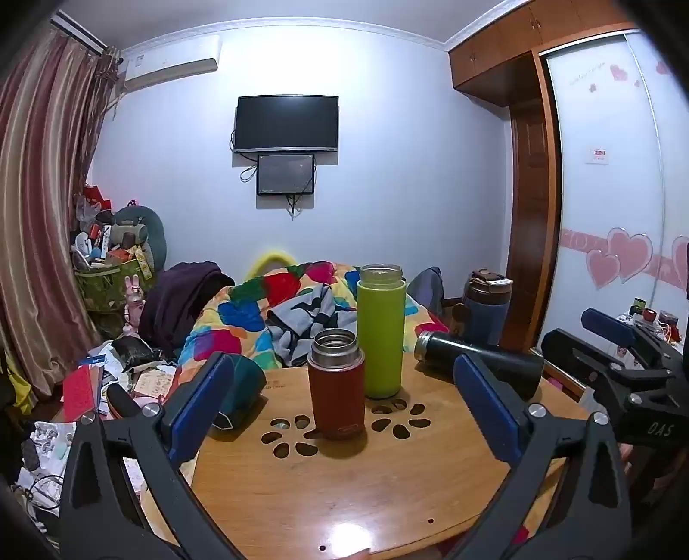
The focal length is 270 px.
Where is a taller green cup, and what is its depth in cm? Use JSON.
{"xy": [382, 329], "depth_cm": 32.3}
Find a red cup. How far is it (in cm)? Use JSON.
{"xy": [337, 383], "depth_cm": 24.6}
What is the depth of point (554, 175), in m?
1.097
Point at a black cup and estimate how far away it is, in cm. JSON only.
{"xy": [511, 365], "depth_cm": 30.9}
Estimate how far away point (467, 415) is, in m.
0.295
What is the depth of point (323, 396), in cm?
25.5
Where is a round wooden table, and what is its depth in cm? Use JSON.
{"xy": [345, 496], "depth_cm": 19.6}
